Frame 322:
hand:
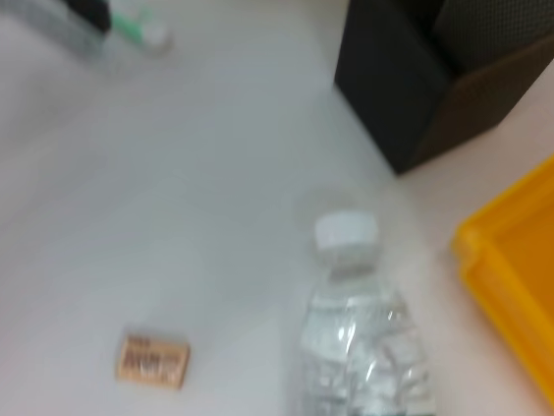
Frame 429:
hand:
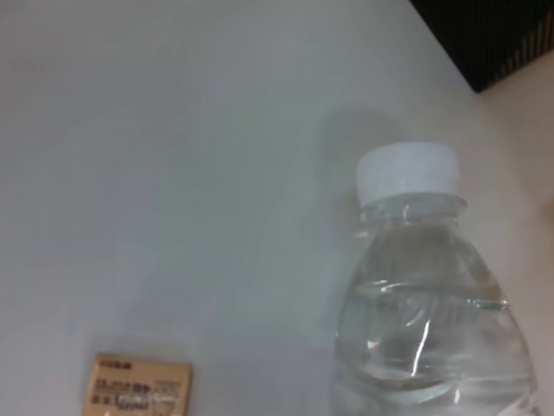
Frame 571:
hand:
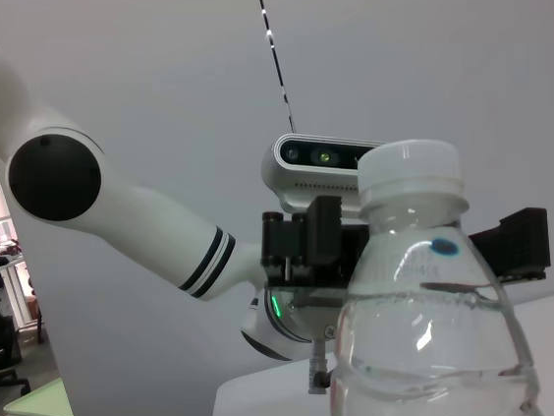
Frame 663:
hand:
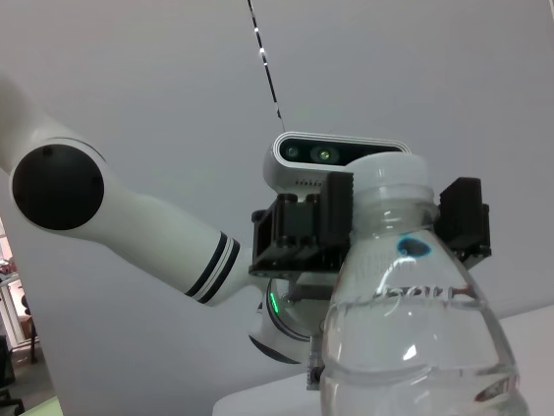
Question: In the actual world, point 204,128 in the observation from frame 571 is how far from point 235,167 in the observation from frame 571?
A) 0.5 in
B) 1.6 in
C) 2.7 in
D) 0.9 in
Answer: C)

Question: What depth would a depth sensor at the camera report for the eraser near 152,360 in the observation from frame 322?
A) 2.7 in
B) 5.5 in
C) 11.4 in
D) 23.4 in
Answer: C)

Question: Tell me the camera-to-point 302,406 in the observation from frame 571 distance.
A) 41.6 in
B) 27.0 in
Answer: B)

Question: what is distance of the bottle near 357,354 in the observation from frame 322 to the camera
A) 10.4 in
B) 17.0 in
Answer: A)

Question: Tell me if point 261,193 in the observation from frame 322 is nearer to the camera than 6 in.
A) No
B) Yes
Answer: A)

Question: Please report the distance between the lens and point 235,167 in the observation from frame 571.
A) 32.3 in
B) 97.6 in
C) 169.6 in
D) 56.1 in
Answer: A)

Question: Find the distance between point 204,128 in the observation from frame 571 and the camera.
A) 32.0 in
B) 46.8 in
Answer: A)

